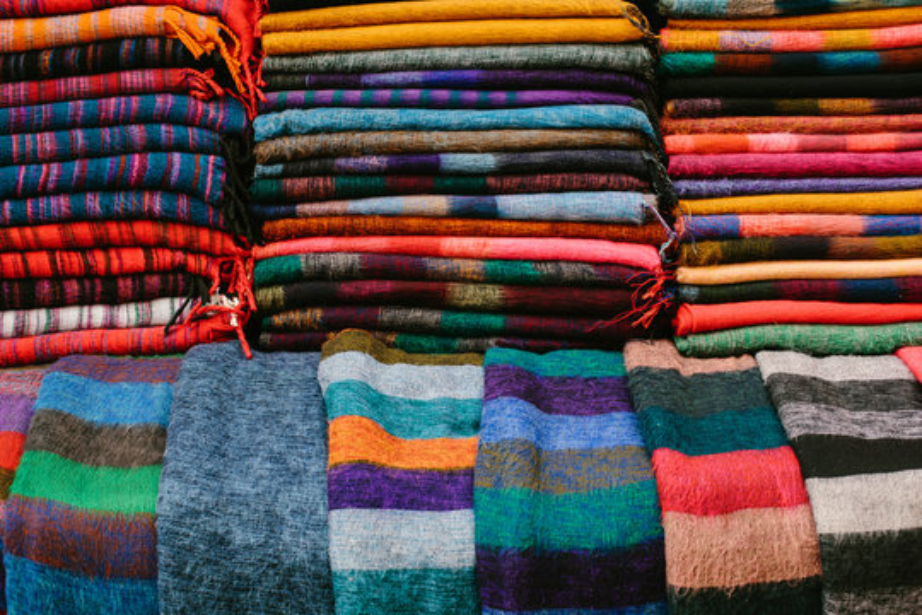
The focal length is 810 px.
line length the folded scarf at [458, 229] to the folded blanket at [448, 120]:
9cm.
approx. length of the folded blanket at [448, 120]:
34cm.
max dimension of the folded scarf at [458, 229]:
35cm.
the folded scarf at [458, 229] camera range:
70cm.
